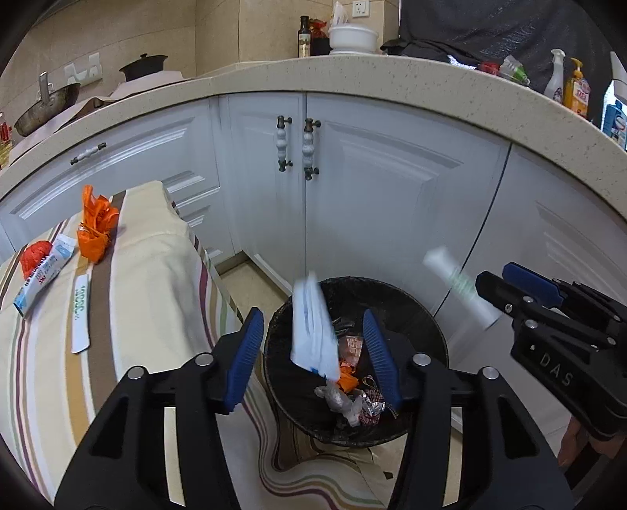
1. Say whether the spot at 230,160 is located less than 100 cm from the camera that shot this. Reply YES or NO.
YES
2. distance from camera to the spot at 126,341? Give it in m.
0.126 m
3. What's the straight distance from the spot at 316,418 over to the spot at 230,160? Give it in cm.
71.7 cm
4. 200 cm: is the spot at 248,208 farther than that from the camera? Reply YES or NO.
NO
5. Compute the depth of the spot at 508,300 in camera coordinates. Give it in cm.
10.3 cm
